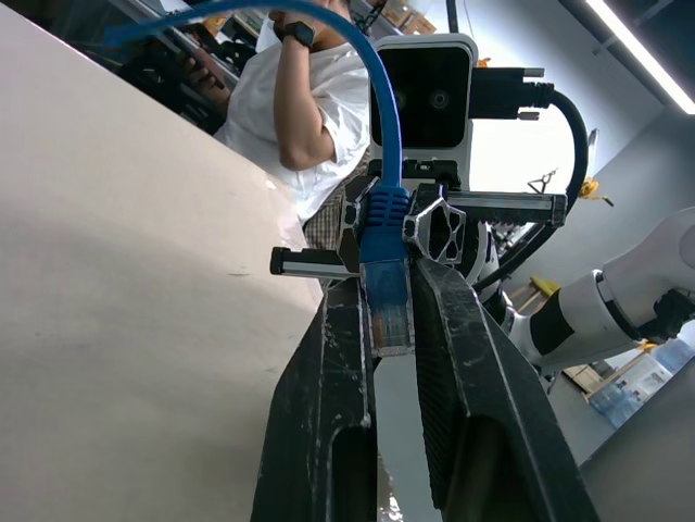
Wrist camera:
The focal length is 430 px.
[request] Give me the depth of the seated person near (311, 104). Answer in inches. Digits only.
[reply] 35.2
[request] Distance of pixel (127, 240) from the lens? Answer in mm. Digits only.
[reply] 304
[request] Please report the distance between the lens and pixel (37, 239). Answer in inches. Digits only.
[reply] 9.7
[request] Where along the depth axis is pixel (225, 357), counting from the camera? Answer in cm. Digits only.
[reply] 27.6
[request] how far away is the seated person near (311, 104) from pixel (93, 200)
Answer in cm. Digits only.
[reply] 65.5
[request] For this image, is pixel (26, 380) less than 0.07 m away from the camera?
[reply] No.
